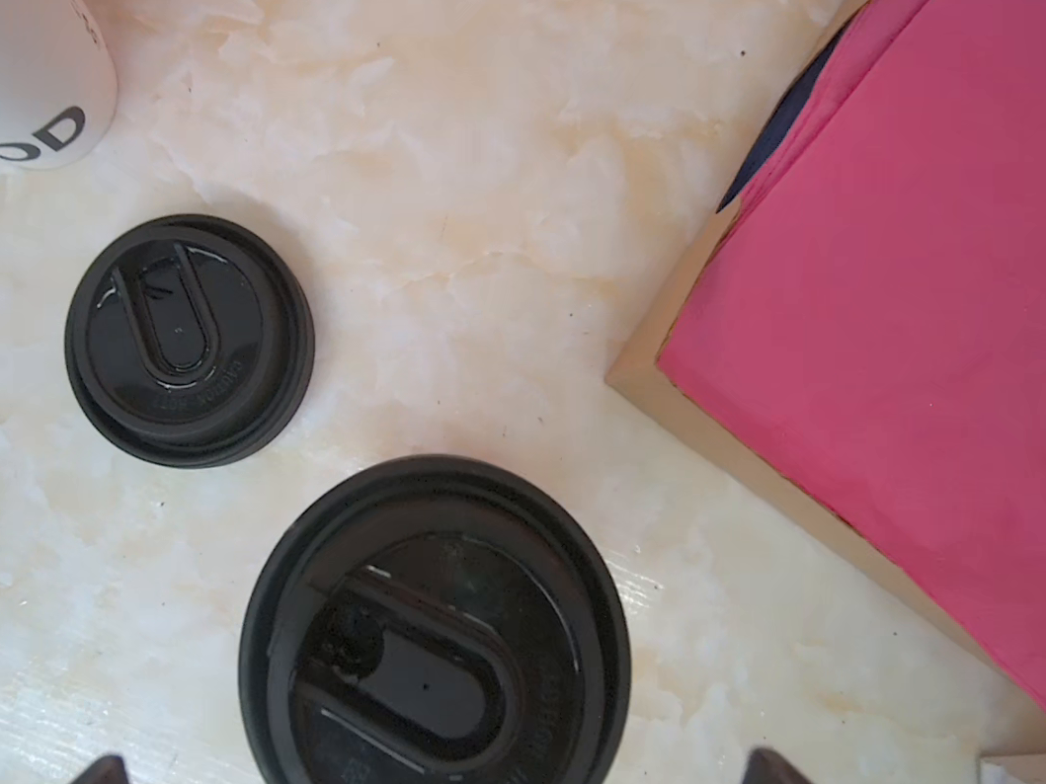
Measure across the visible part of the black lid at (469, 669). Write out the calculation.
Actual size ≈ 8.6 cm
Opposite edges: (239, 669), (629, 669)
Apparent size = 629 - 239 = 390 px
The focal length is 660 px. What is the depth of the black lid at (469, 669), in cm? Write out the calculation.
Depth = focal length · actual size / apparent size = 660 · 8.6 / 390 = 14.6 cm
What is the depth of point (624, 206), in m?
0.268
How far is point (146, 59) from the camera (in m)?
0.268
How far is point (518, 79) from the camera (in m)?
0.270
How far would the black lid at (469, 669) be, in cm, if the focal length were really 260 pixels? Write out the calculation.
Depth = focal length · actual size / apparent size = 260 · 8.6 / 390 = 5.7 cm
